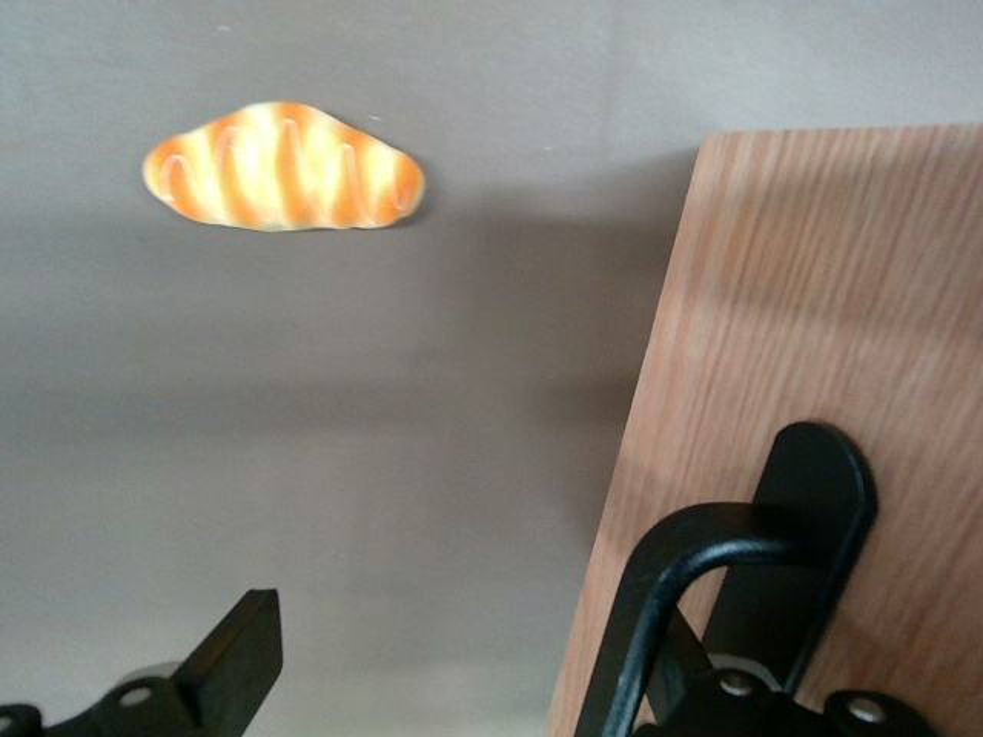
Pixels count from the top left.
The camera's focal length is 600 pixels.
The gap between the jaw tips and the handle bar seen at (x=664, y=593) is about 6 centimetres.
